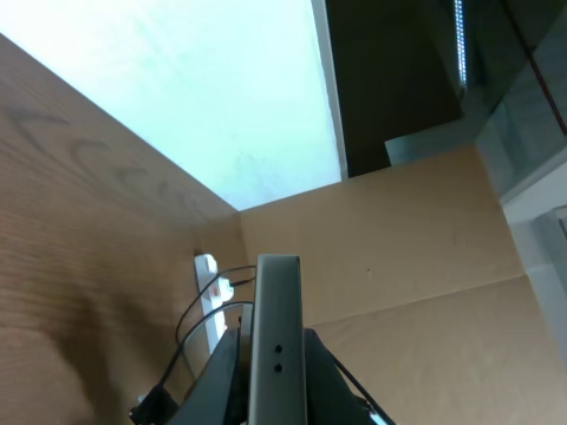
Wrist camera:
### Find the depth of point [362, 169]. Report lengths in cm.
123 cm

### Find the depth of point [21, 40]. Report lengths in cm.
45 cm

### Find the depth of point [546, 396]. Report lengths in cm.
97 cm

### Find the depth of point [429, 165]. Report lengths in cm.
118 cm

### Find the depth of point [220, 26]. Report lengths in cm.
50 cm

### Find the depth of point [344, 74]. Report lengths in cm.
86 cm

### what depth is point [565, 324] at
Report lengths in cm.
308 cm

